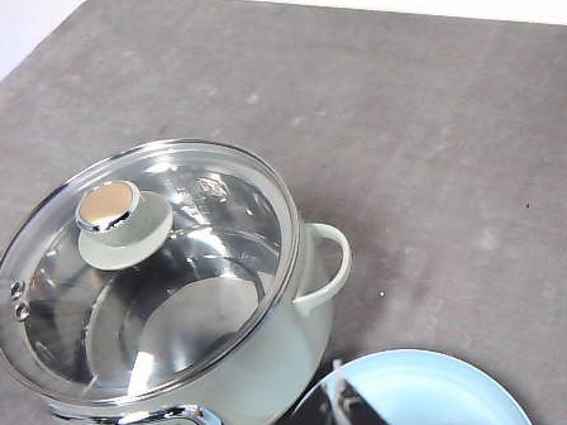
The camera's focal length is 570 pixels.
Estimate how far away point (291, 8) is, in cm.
83.0
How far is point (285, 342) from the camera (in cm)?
41.2
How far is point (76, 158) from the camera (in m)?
0.728
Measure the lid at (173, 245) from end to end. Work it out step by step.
True size ≈ 23.5 cm
Endpoints: (17, 372), (269, 168)
Size in pixels = sqrt((269 - 17)^2 + (372 - 168)^2) = 324 px
